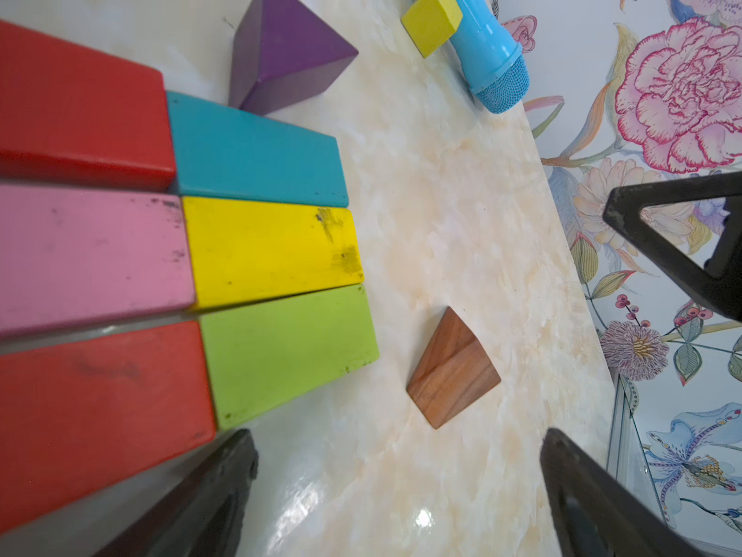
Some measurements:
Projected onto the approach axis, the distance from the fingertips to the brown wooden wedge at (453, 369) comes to 0.054 meters.
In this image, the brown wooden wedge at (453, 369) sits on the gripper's right.
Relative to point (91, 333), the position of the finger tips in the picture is lower.
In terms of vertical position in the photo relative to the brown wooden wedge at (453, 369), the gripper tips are further down.
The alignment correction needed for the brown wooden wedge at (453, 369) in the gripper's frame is 0.026 meters right and 0.021 meters down.
